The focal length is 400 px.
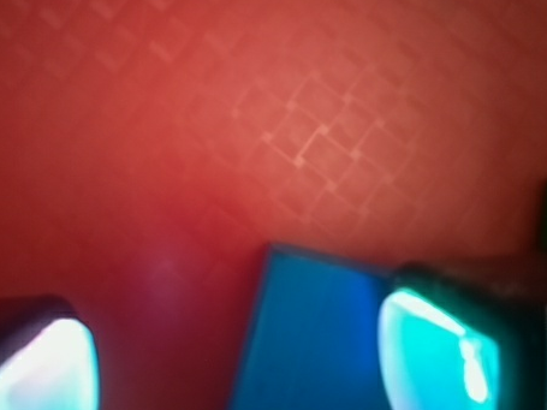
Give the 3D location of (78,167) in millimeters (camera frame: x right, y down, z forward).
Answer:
(-47, -9, 93)

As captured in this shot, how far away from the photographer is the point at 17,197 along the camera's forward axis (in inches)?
3.61

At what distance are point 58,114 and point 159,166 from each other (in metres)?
0.028

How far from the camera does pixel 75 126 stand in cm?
9.2

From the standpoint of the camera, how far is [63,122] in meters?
0.092

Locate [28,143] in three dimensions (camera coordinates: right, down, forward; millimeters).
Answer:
(-60, -15, 91)

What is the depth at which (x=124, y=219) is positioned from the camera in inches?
3.69

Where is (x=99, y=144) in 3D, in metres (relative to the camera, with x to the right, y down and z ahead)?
(-0.042, -0.014, 0.093)

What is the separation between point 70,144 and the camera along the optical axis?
0.092 meters

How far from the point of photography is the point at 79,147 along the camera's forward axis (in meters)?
0.092

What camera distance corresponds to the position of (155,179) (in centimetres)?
9.4

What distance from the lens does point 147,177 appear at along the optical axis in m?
0.094

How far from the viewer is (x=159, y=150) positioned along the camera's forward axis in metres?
0.094
